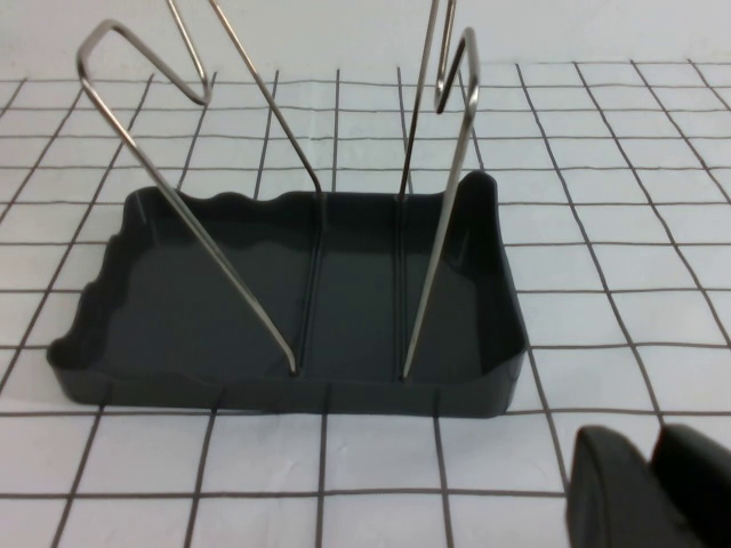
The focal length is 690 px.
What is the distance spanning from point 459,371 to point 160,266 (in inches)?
6.71

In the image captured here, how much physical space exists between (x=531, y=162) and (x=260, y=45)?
227mm

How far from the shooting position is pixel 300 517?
0.889 feet

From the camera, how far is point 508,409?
31.0cm

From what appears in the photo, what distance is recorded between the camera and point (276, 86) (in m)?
0.53

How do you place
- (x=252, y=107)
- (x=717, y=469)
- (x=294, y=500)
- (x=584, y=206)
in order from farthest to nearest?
(x=252, y=107) > (x=584, y=206) > (x=294, y=500) > (x=717, y=469)

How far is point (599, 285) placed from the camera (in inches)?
14.64

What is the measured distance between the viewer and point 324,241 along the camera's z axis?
0.39m

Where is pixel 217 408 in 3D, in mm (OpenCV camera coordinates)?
(-64, 53, 305)

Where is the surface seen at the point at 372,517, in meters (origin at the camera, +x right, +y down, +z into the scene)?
(0.004, 0.089, 0.271)

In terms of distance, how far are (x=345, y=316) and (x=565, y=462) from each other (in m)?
0.12

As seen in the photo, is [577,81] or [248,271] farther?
[577,81]

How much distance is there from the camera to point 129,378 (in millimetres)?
296

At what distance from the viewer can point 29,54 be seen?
530 millimetres

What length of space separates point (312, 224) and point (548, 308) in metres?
0.14

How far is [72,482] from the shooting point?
11.08 inches

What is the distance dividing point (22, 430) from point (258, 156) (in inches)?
9.16

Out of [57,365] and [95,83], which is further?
[95,83]

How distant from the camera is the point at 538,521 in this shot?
0.27m

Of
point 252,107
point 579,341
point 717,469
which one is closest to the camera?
point 717,469

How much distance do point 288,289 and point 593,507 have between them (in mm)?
275

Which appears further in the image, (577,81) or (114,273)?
(577,81)

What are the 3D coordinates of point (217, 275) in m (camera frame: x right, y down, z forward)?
(-0.078, -0.007, 0.370)
